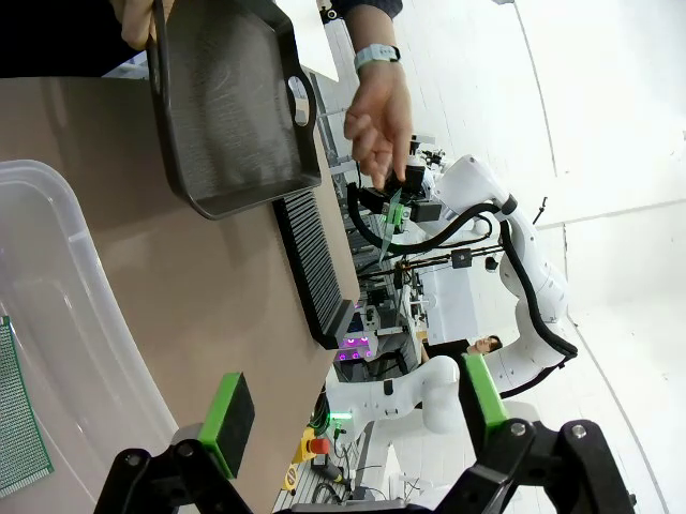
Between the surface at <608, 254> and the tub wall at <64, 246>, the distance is 5.10 metres.
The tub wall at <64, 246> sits 0.19 metres from the camera.
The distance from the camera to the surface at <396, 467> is 1.39 metres.
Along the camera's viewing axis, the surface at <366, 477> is 1.32 metres out.
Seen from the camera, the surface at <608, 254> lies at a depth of 3.99 metres.
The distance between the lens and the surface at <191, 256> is 0.44 metres.
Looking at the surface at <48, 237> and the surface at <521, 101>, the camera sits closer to the surface at <48, 237>.
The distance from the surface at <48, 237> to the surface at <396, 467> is 1.52 metres.
